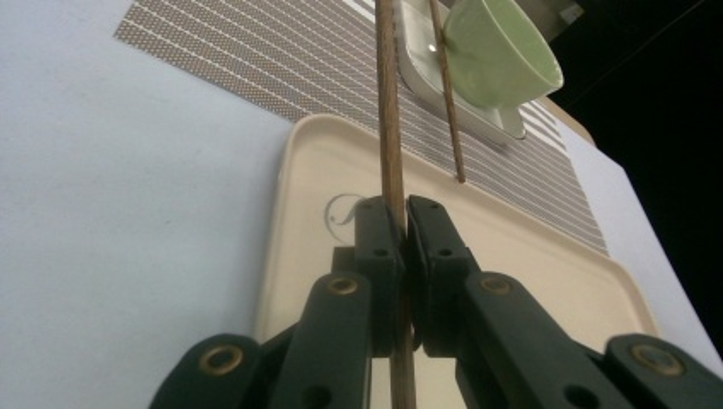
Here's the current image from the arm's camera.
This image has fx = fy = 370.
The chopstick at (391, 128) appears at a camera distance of 0.12 metres.
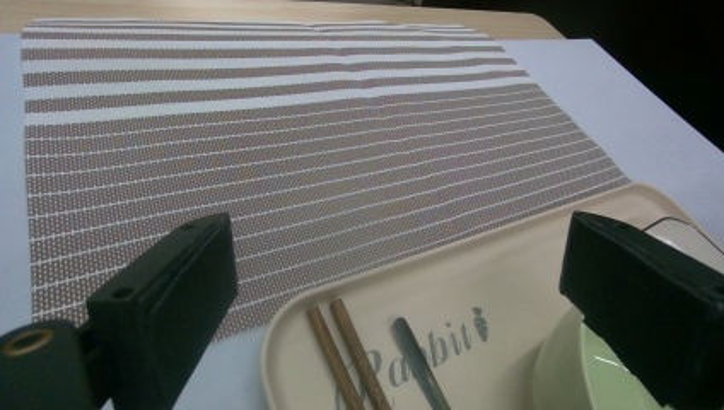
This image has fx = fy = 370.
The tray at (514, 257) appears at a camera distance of 0.26 metres.
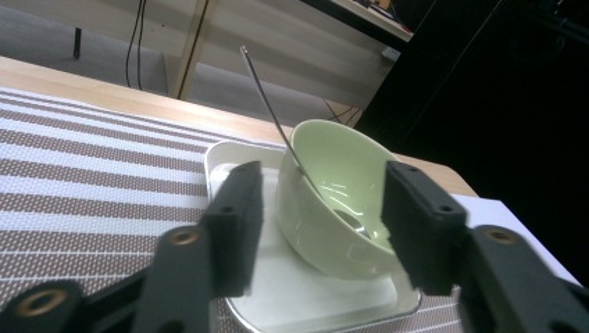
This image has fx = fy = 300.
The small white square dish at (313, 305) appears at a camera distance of 0.19 metres.
